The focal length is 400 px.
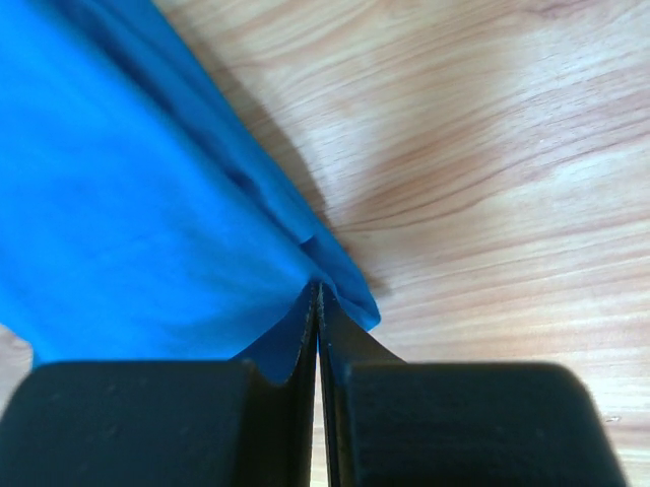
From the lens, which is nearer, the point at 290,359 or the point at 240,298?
the point at 290,359

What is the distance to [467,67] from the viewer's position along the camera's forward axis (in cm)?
10.4

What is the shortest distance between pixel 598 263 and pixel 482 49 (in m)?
0.076

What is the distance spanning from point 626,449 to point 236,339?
17.0 cm

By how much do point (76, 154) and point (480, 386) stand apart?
0.144 m

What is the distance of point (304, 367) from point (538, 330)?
10.8 cm

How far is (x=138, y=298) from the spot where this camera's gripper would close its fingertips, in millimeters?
70

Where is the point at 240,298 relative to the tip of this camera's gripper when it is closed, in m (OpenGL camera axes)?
(-0.029, -0.001, 0.000)

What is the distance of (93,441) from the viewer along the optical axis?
0.030 m

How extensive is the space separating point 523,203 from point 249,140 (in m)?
0.089

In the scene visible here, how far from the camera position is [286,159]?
0.136 m

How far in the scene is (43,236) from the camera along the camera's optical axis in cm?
14.8

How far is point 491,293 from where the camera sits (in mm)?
141

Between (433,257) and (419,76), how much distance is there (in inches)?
2.41

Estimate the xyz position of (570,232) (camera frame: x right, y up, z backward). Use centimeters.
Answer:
(7.7, 0.3, -12.0)

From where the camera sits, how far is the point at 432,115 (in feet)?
0.372

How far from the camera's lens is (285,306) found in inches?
5.83

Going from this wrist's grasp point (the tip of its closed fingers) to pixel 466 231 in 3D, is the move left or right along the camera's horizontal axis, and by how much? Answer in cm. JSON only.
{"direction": "right", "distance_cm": 5.0}

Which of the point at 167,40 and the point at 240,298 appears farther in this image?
the point at 240,298

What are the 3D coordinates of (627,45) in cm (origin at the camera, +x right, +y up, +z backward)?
(7.2, 4.6, -9.2)

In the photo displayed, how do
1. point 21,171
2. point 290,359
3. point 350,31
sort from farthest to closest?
point 21,171 → point 350,31 → point 290,359

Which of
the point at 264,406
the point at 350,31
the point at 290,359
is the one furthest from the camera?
the point at 350,31

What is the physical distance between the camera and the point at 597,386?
150 millimetres

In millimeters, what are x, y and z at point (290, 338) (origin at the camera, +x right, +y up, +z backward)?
(-7, -23, -92)

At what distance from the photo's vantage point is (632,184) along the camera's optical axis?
0.108m

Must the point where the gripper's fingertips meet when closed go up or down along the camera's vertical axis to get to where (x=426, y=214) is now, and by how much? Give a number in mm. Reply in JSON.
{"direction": "up", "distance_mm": 29}
